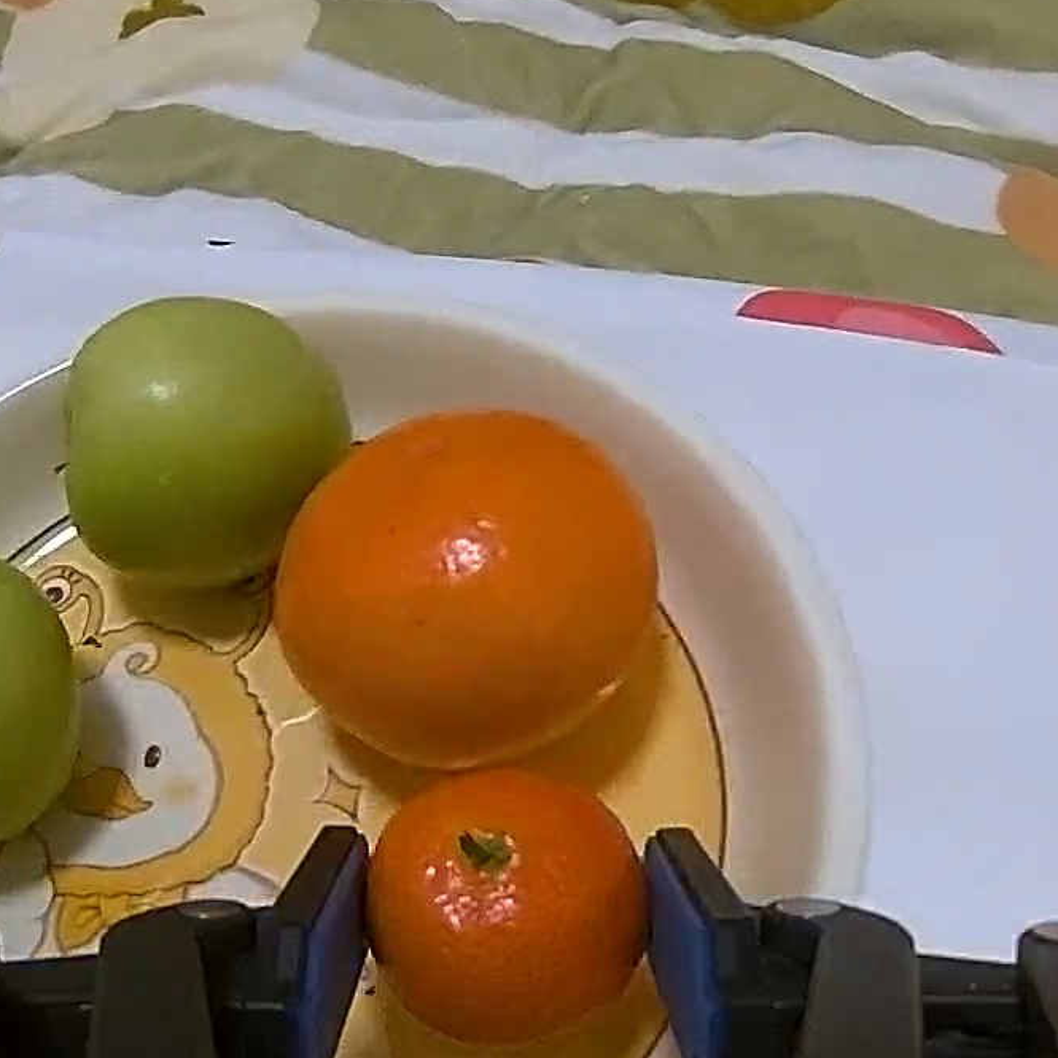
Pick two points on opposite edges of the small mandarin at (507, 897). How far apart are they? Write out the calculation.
Actual size ≈ 3.2 cm
Endpoints: (497, 771), (520, 1045)
Size in the image = √((520 − 497)² + (1045 − 771)²) = 275 px
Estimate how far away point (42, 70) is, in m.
0.74
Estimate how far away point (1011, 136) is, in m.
0.60
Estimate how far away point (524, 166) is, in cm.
63.3
